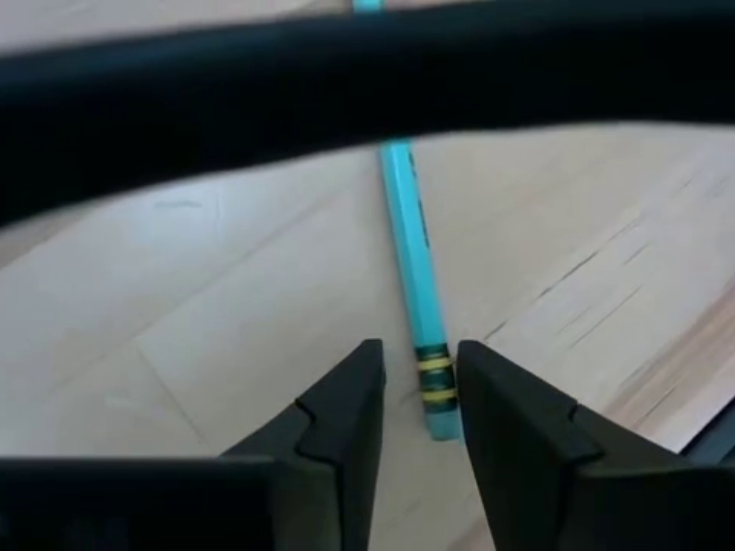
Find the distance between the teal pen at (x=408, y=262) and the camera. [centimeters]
10.4

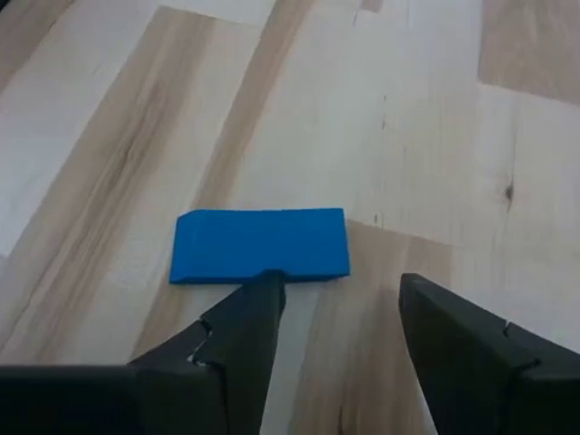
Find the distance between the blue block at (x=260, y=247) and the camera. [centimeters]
9.9

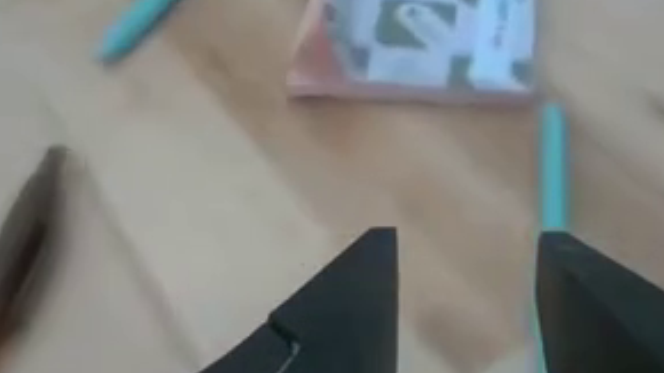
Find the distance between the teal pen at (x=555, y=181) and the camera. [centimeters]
19.8

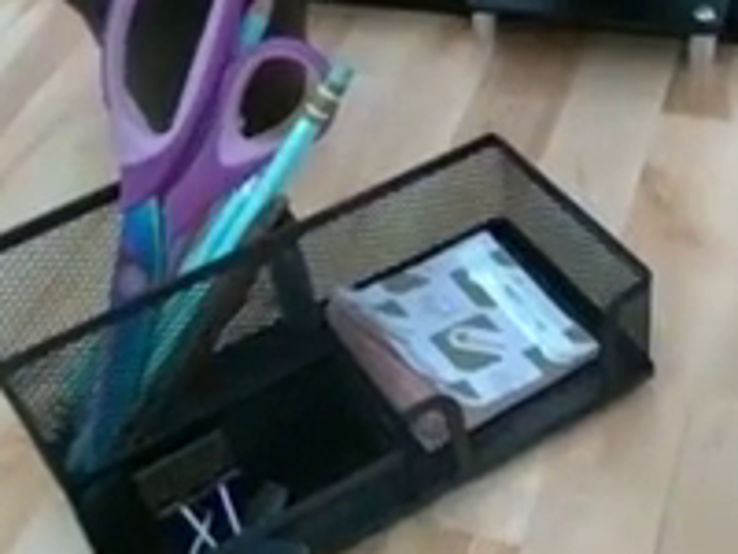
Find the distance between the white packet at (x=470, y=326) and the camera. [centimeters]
44.9

